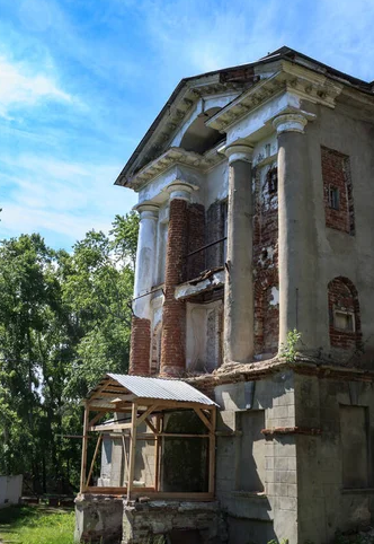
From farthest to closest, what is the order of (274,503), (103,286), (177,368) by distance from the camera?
(103,286) → (177,368) → (274,503)

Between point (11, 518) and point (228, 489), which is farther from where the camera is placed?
point (11, 518)

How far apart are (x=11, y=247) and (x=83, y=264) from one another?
6417 mm

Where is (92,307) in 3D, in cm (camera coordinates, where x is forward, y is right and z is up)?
(3527, -547, -206)

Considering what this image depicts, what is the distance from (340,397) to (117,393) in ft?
19.0

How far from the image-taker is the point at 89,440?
3684 centimetres

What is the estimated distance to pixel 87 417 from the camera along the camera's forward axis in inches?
666

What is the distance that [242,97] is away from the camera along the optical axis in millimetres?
16119

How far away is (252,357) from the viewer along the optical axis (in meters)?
15.1

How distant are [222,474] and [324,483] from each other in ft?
9.17

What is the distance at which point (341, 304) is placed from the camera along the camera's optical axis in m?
14.7

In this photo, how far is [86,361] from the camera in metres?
32.6

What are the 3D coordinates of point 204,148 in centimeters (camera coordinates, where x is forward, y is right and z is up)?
(2035, 59, 418)

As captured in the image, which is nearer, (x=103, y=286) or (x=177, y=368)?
(x=177, y=368)

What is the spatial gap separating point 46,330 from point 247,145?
88.1 ft

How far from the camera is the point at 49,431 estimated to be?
120 feet

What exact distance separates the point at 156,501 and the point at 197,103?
1214 cm

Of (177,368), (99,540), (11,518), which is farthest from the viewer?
(11,518)

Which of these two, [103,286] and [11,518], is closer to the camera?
[11,518]

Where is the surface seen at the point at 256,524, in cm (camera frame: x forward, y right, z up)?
(1324, 150, -543)

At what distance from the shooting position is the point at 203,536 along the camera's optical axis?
1382cm

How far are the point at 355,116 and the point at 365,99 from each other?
0.51m

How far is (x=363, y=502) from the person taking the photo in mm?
13250
